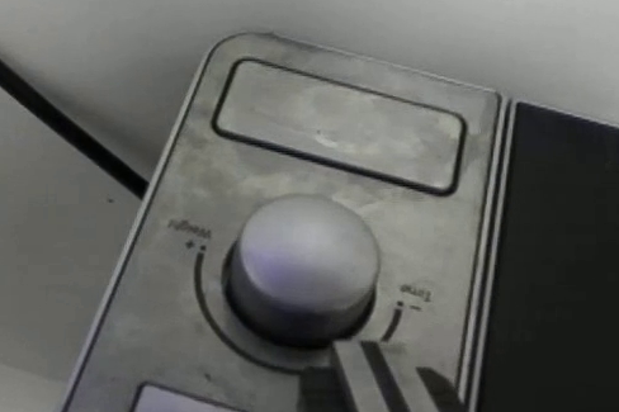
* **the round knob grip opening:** 30 millimeters
